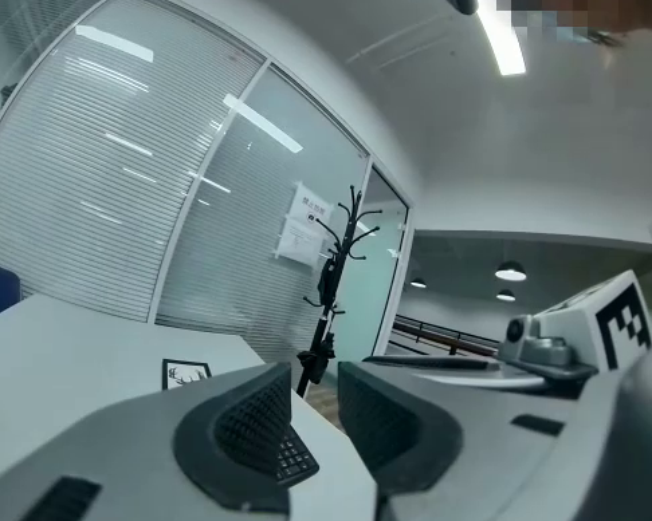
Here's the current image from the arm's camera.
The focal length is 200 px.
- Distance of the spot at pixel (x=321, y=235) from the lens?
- Maybe 133.7 cm.
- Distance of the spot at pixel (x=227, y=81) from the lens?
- Maybe 80.4 cm.
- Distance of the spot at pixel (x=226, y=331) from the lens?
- Maybe 96.8 cm.
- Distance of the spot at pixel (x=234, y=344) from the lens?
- Maybe 85.3 cm.
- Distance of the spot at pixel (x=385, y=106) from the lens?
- Maybe 178.3 cm.
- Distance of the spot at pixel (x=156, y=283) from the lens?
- Maybe 71.4 cm.
